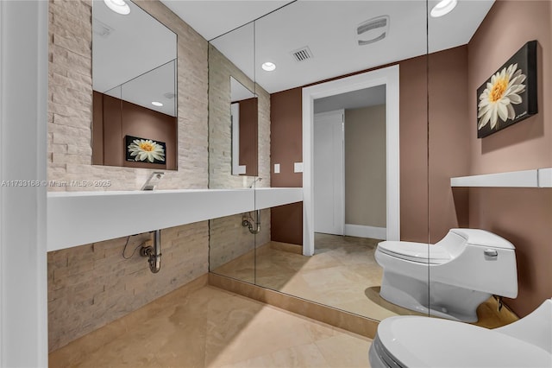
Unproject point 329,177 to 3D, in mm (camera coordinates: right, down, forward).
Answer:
(454, -54, 1790)

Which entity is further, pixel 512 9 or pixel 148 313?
pixel 148 313

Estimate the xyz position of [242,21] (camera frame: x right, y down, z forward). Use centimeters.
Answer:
(-26, -130, 170)

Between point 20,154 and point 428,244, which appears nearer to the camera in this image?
point 20,154

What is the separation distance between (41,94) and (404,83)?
165cm

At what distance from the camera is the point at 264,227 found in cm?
210

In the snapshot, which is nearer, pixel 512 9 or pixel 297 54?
pixel 512 9

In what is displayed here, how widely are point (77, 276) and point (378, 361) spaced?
55.1 inches

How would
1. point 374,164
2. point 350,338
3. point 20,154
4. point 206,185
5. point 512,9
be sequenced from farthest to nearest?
point 206,185, point 374,164, point 350,338, point 512,9, point 20,154

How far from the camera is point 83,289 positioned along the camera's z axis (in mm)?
1104

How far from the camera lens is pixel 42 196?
432 millimetres

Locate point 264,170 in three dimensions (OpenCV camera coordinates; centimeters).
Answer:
(-11, -13, 206)

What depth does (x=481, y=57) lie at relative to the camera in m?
1.06

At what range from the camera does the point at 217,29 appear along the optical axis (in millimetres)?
1778

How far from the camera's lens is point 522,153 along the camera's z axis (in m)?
0.85

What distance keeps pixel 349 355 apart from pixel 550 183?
1.14 m

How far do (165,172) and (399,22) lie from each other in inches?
73.4

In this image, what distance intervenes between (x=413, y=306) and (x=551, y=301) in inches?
23.9

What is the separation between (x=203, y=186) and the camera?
1.86m

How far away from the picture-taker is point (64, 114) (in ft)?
3.44

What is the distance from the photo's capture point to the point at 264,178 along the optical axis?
81.3 inches

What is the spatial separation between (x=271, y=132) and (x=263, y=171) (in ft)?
1.25

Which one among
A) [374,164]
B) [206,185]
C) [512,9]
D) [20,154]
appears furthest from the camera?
[206,185]
